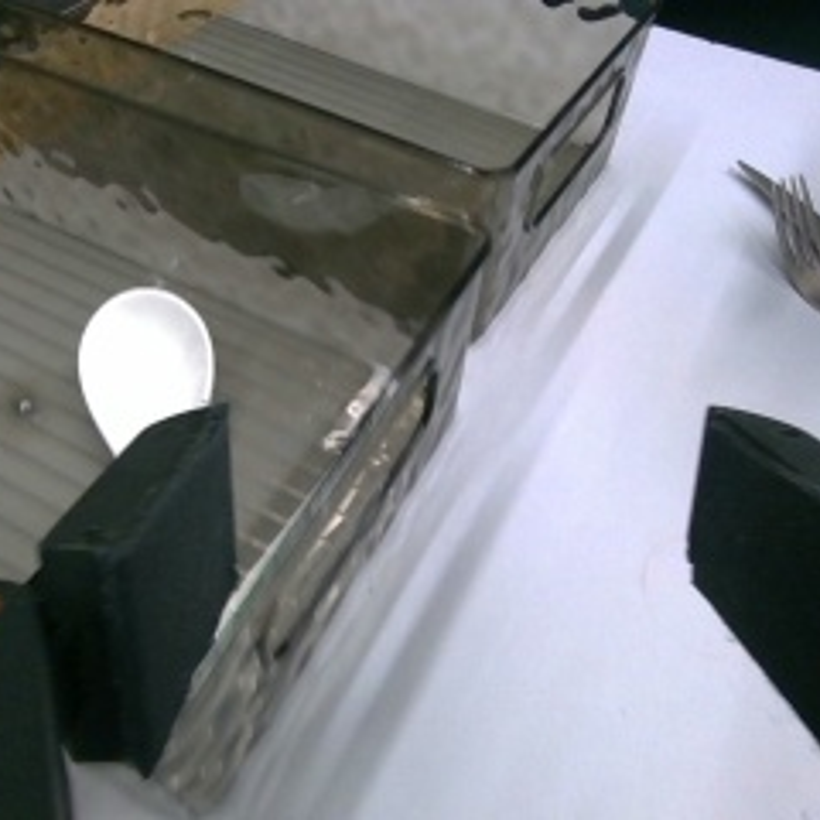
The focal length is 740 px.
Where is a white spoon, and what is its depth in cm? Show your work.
Position in the image: (145, 350)
Opposite edges: (82, 393), (204, 325)
Size in the image = sqrt((204 - 82)**2 + (393 - 325)**2) = 140 px
Physical size ~ 4.6 cm
Distance from the camera = focal length * physical size / size in the image = 740 * 4.6 / 140 = 24.3 cm
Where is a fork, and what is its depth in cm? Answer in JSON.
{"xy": [818, 281], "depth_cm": 29.9}
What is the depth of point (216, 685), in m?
0.140
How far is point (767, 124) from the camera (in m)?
0.373
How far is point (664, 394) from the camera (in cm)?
26.8
